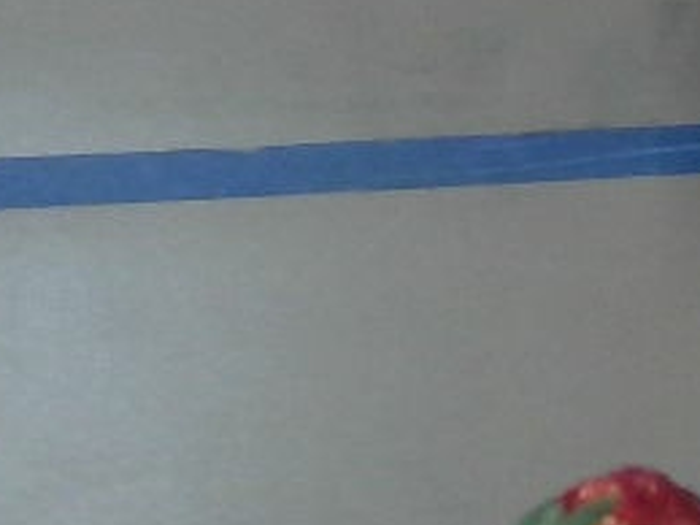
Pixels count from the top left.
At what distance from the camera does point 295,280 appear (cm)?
25.2 centimeters
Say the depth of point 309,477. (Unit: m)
0.262 meters
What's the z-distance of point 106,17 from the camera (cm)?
24.1 centimeters
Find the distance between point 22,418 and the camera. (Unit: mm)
263 millimeters
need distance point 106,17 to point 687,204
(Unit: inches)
4.6 inches
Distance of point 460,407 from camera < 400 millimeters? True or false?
true
